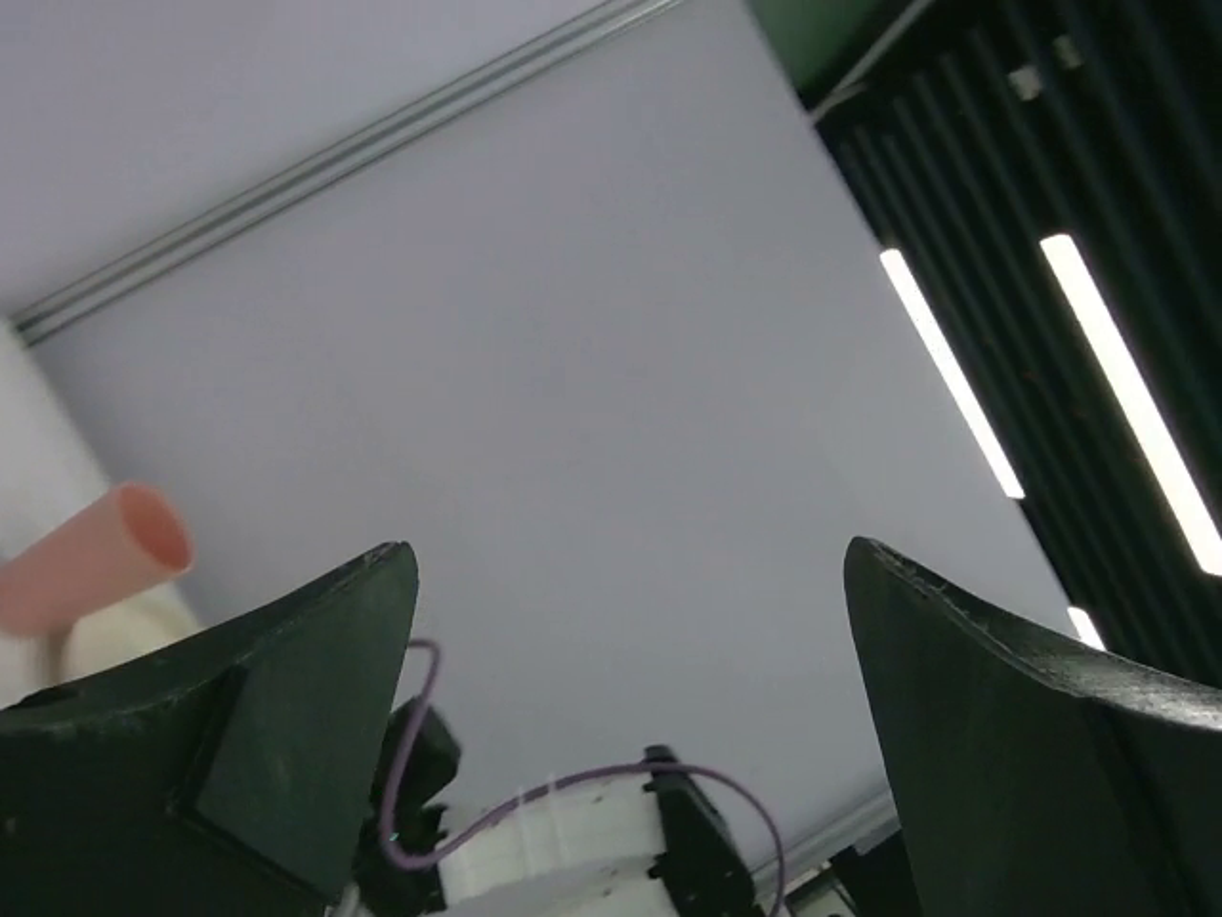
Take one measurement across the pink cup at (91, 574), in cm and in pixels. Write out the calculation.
True size ≈ 7.6 cm
Opposite edges: (67, 522), (106, 607)
Size in pixels = √((106 - 67)² + (607 - 522)²) = 94 px
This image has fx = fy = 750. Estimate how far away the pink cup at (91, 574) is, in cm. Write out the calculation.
Distance = focal length · true size / size in pixels = 750 · 7.6 / 94 = 60.6 cm
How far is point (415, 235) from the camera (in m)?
0.877
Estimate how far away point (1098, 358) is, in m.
1.850
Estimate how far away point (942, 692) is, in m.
0.100
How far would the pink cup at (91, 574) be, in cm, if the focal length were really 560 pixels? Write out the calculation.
Distance = focal length · true size / size in pixels = 560 · 7.6 / 94 = 45.3 cm
